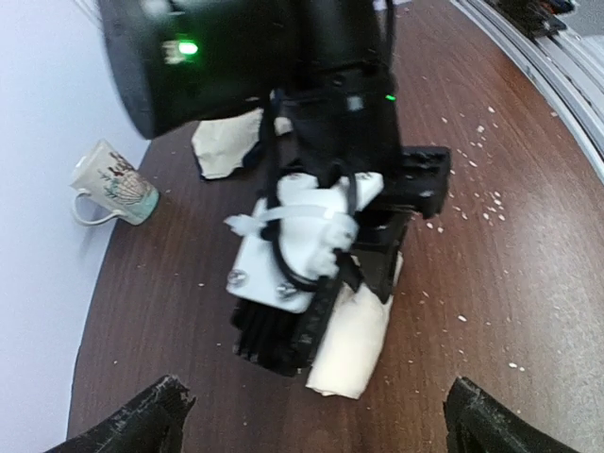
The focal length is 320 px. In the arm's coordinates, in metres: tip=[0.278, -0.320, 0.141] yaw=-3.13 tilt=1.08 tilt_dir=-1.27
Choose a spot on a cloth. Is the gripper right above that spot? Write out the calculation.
Cloth: at (344, 363)
Where the gripper would land: (401, 407)
Gap right in the picture ≈ -0.026 m
Gap up in the picture ≈ 0.029 m
Picture right, in the arm's axes = (cos(yaw), sin(yaw)) = (cos(-3.13), sin(-3.13)) = (-1.000, -0.012)
Picture up, in the arm's axes = (-sin(yaw), cos(yaw)) = (0.012, -1.000)
Move = gap right × picture right + gap up × picture up = -0.026 × (-1.000, -0.012) + 0.029 × (0.012, -1.000) = (0.026, -0.029) m
Goal = tip + move = (0.278, -0.320) + (0.026, -0.029) = (0.304, -0.349) m
Length of the move = √(0.026² + (-0.029)²) = 0.039 m
Lined up (within 0.02 m)? 0.039 ≥ 0.02, so no
